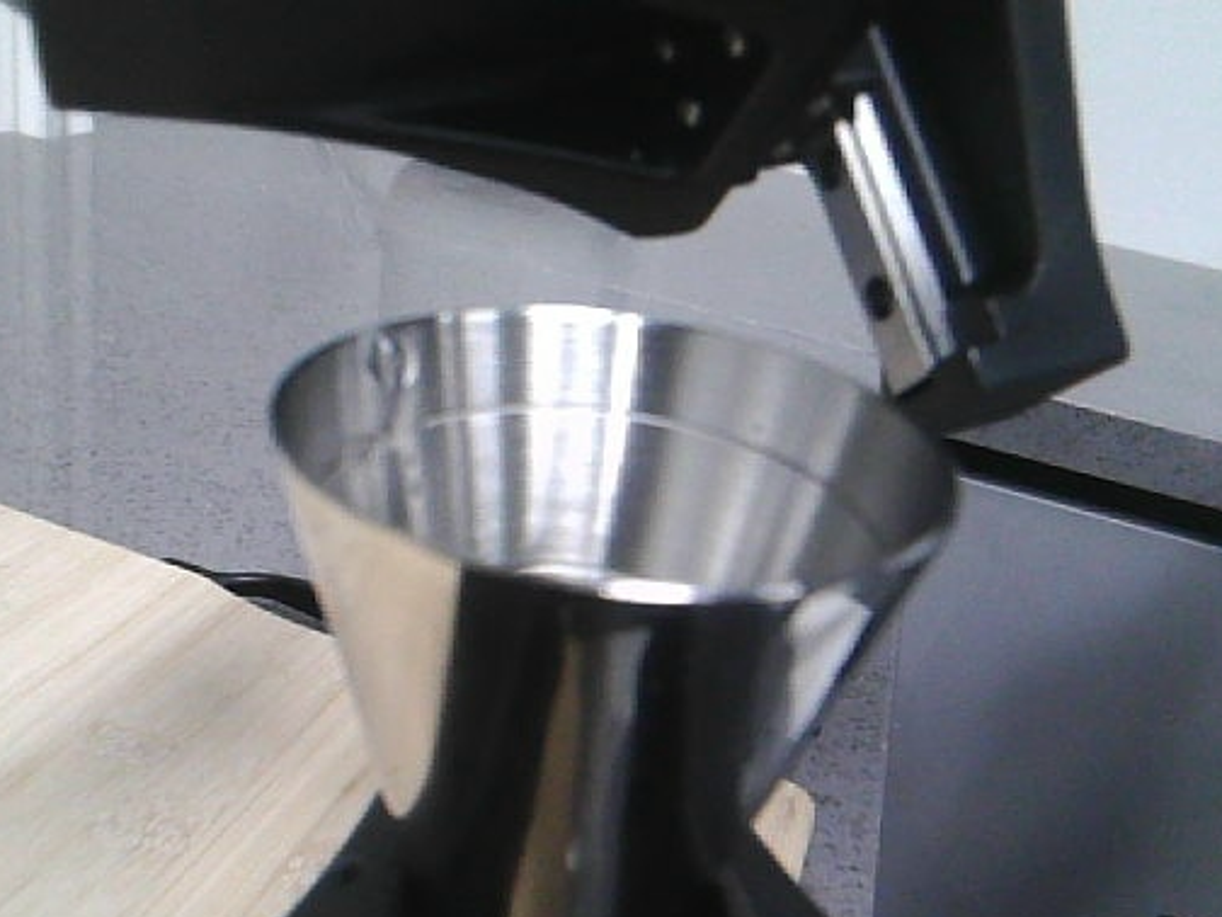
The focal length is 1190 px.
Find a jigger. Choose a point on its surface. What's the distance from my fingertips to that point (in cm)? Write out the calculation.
Where the fingertips would meet: pixel (550, 872), depth ~ 11.6 cm
Jigger: pixel (609, 544), depth ~ 10.2 cm
Forward = object depth - fingertip depth = 10.2 - 11.6 = -1.4 cm
Right of the fingertips ~ 0.5 cm
Down from the fingertips ~ -3.2 cm
Straight-line distance = sqrt(forward**2 + right**2 + down**2) = sqrt((-1.4)**2 + 0.5**2 + (-3.2)**2) = 3.5 cm
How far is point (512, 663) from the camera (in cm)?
6.4
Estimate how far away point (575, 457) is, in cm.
10.1
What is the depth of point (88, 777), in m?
0.26
